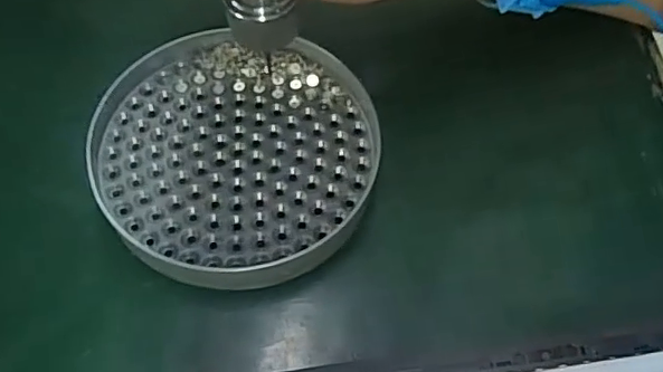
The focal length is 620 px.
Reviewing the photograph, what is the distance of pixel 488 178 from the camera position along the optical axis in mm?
273

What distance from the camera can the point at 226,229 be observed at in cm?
24.1

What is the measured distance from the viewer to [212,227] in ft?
0.792

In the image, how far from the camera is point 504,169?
27.6 centimetres

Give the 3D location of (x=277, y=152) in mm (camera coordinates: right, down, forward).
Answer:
(-22, -14, 259)

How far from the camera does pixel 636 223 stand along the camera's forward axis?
261 millimetres

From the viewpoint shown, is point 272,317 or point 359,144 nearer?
point 272,317

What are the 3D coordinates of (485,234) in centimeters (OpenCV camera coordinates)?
(6.3, 2.0, 25.8)

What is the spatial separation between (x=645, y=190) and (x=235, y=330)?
0.183 meters

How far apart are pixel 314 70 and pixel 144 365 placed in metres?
0.141

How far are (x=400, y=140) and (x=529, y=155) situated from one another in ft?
0.192

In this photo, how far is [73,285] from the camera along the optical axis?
0.237 metres

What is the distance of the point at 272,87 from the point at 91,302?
0.116 meters

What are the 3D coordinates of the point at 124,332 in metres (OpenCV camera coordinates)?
(-0.077, 0.055, 0.230)

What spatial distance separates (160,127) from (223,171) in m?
0.035

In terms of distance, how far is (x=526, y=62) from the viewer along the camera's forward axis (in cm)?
30.6

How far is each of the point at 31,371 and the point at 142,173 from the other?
84 mm

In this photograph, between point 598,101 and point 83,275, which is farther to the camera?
point 598,101

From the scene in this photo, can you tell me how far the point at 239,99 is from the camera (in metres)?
0.272

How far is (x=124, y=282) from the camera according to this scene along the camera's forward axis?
24.0 centimetres

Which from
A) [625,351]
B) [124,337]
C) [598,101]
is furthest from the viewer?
[598,101]

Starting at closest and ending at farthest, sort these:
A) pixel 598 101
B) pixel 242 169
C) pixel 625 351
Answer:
pixel 625 351, pixel 242 169, pixel 598 101

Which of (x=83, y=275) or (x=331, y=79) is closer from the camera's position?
(x=83, y=275)
